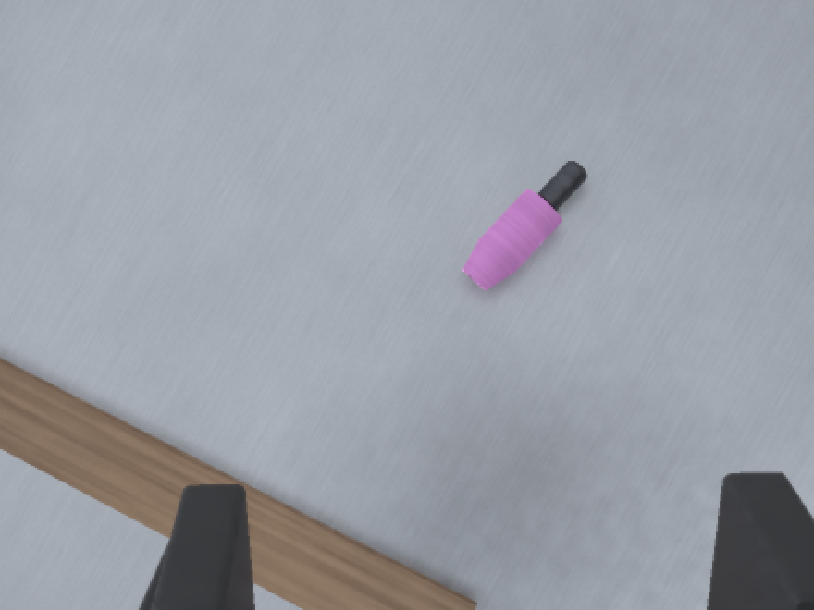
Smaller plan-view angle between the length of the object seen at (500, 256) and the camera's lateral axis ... 47 degrees
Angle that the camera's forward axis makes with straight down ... 7 degrees
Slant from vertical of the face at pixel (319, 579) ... 90 degrees
